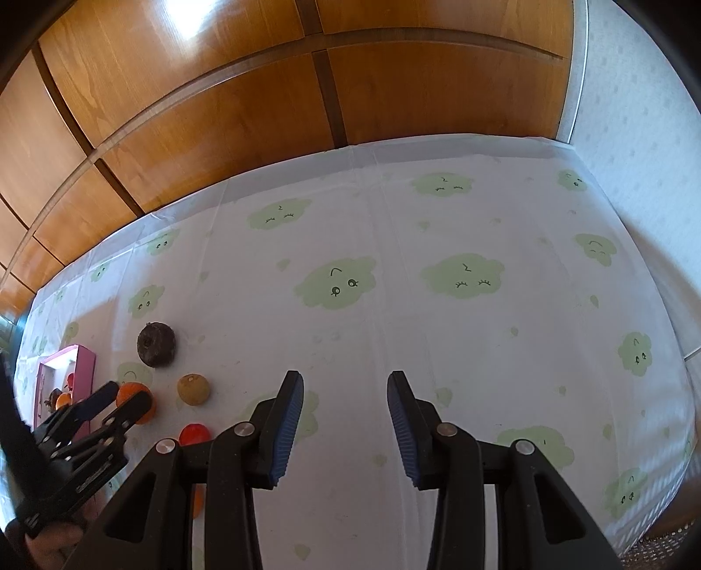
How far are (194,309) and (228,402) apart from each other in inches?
4.08

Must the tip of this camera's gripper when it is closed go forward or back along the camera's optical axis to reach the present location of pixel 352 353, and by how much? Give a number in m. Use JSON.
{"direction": "forward", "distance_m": 0.061}

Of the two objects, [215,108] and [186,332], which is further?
[215,108]

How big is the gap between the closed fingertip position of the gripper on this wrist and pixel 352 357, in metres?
0.060

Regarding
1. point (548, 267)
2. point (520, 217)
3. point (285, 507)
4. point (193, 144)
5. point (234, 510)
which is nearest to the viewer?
point (234, 510)

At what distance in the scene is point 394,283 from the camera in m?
0.212

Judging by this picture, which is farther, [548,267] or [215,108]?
[215,108]

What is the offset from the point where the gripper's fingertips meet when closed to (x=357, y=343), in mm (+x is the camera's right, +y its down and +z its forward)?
(8, -9, 64)

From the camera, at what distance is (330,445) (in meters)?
0.162

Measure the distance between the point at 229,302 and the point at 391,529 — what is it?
0.224m

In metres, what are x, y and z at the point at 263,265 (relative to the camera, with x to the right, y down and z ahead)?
(-0.077, -0.038, 0.244)

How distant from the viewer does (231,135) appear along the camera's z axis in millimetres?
297

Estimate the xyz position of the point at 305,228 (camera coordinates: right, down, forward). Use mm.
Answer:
(-39, -77, 257)

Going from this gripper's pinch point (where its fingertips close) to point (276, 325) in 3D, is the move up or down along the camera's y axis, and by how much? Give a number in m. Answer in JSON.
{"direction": "up", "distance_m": 0.020}

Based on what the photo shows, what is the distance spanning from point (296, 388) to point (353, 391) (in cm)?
8.3

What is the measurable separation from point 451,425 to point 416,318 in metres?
0.120

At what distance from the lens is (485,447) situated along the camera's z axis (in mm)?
70

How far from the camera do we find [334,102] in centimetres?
27.8

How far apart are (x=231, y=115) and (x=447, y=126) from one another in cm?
30.5

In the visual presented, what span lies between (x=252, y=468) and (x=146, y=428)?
0.702 feet

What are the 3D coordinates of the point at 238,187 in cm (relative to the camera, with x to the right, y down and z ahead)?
(-14.4, -16.0, 31.7)

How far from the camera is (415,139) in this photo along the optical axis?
1.015 ft

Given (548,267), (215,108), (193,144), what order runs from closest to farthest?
(548,267) < (215,108) < (193,144)

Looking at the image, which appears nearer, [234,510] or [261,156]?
[234,510]

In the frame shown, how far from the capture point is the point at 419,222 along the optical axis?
0.237 m

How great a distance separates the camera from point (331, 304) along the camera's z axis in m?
0.212

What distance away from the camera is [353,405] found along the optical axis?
17.3 centimetres
